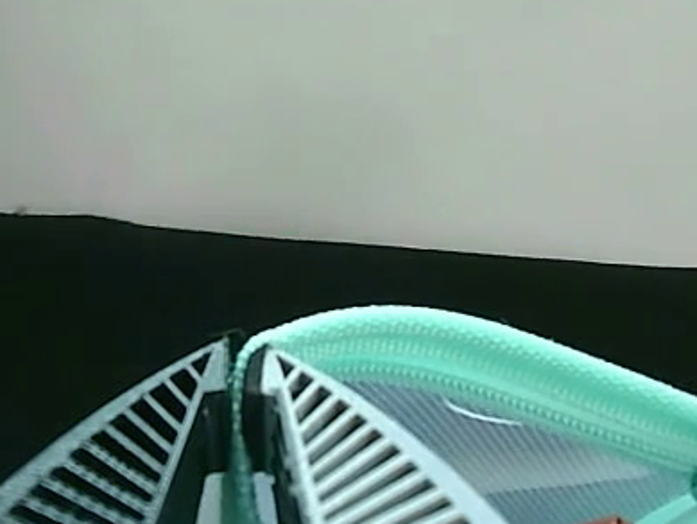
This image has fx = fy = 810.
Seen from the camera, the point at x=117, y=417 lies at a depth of 116 mm.
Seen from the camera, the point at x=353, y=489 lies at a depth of 100 mm.
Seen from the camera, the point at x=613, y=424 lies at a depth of 164 mm.
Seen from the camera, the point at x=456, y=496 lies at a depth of 97 mm.
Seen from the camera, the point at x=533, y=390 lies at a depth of 162 mm.
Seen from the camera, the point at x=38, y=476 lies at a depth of 100 mm.
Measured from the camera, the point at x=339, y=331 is 159 mm away.
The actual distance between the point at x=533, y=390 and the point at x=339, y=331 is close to 40 mm.
